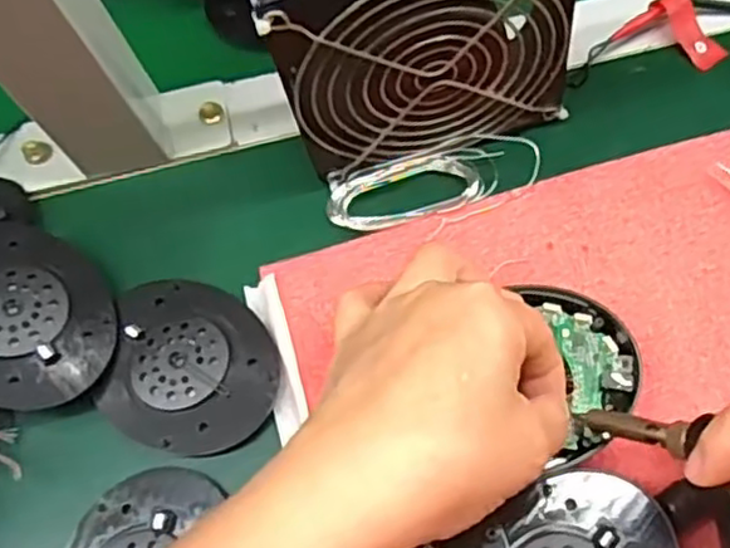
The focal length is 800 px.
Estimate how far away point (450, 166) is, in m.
0.355
